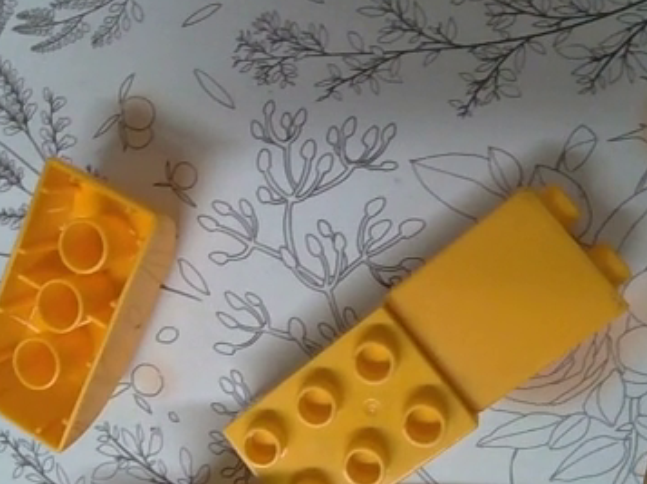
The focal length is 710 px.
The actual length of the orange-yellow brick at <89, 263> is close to 2.4 inches.
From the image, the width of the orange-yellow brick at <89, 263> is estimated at 1.4 inches.
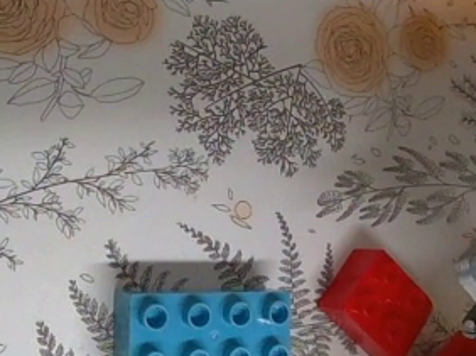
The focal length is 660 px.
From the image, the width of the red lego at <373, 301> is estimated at 1.7 inches.
